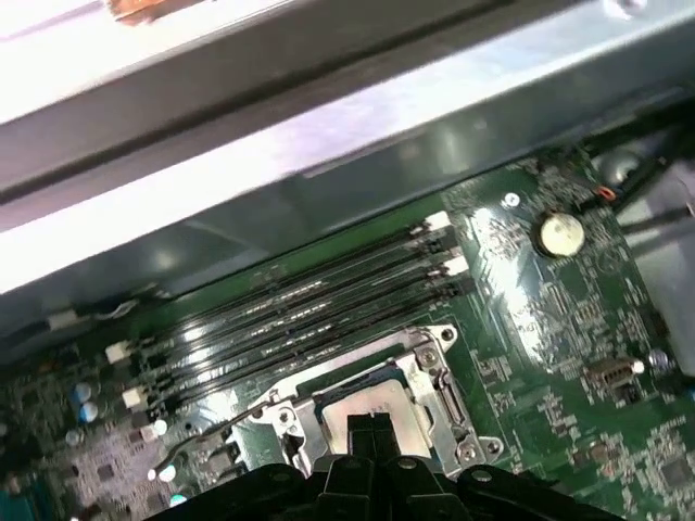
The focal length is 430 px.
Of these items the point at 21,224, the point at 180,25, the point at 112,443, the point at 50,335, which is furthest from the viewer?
the point at 180,25

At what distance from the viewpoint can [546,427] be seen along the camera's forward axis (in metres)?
0.198

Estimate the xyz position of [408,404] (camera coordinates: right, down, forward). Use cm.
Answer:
(2.8, 6.1, 18.9)

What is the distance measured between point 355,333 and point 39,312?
12.0 centimetres

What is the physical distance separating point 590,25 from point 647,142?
211 millimetres

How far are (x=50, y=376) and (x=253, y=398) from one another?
0.095 metres

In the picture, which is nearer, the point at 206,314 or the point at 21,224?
the point at 21,224

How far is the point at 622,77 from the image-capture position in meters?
0.129

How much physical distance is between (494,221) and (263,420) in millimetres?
141

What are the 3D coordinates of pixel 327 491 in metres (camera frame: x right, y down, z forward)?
(-0.004, 0.050, 0.095)

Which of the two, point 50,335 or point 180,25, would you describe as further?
point 180,25

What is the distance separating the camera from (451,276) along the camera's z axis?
0.190 metres

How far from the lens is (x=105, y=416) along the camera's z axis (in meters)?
0.196

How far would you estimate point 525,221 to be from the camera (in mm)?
202

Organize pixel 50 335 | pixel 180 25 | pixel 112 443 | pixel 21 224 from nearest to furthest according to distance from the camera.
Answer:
pixel 21 224 < pixel 50 335 < pixel 112 443 < pixel 180 25

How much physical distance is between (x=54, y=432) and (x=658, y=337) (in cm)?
28.1

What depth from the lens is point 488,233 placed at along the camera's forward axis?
0.202m

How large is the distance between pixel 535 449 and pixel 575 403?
0.028 m

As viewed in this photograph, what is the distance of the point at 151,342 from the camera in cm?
19.4

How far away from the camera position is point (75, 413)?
0.196 m

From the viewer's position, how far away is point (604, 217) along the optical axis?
0.202m

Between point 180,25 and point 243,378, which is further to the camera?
point 180,25

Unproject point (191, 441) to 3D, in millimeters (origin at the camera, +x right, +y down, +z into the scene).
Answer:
(-70, 80, 195)
